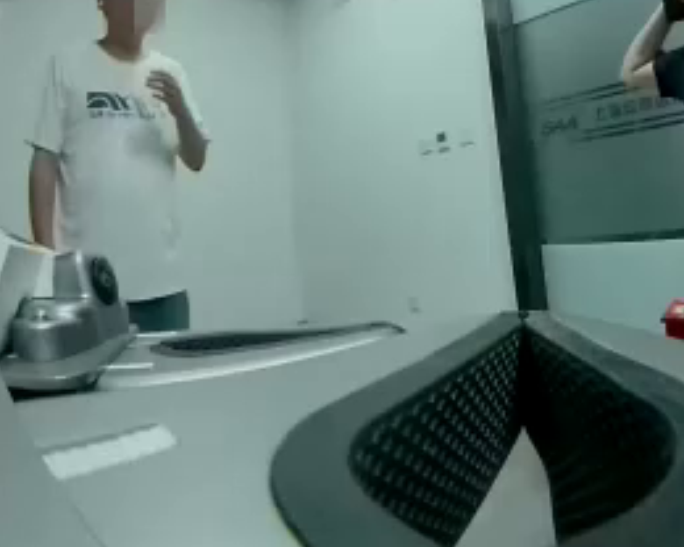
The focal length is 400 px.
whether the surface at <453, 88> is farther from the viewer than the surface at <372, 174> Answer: no
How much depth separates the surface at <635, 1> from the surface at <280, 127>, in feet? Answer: Roughly 8.1 feet farther from the camera.
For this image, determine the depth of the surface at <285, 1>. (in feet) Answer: About 10.8 feet.
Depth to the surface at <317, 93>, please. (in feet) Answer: I'd estimate 10.1 feet.
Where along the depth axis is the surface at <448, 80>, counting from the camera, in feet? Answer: Estimated at 6.1 feet.
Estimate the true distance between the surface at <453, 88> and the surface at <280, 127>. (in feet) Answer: Looks like 6.5 feet.
